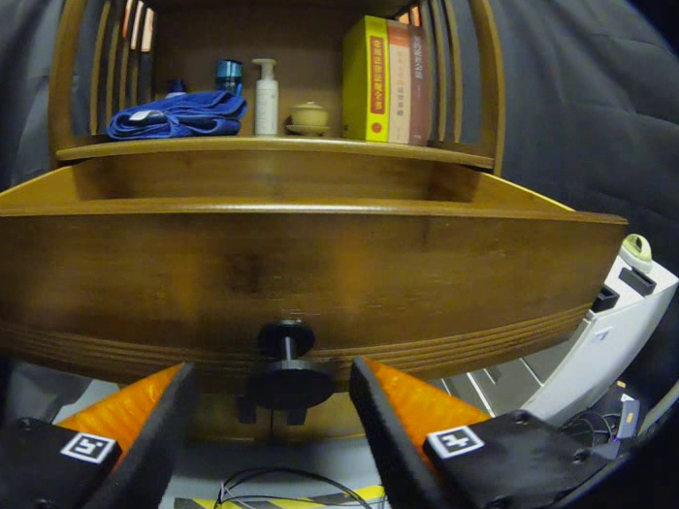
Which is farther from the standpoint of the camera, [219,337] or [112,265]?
[219,337]

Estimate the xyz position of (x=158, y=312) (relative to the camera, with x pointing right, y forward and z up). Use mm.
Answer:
(-88, 137, -35)

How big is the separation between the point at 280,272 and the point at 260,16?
27.34 inches

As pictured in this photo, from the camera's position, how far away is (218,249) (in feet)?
0.421

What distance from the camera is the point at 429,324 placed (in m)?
0.176

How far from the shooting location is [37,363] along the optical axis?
0.134 m

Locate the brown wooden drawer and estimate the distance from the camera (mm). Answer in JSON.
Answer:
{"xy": [266, 270], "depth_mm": 138}

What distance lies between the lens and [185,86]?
0.506 meters

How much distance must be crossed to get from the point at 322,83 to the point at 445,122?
11.28 inches

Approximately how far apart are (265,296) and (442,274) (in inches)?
3.56

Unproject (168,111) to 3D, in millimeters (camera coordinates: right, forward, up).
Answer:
(-218, 337, 220)

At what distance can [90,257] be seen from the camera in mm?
116

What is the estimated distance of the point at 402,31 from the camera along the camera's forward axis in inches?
16.68

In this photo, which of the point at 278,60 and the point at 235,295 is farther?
the point at 278,60

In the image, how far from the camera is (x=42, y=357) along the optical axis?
0.438 ft

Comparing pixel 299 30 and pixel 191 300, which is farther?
pixel 299 30

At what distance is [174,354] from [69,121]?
0.360 m

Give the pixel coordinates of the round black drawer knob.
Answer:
(287, 371)

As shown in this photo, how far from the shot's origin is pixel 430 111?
0.499m
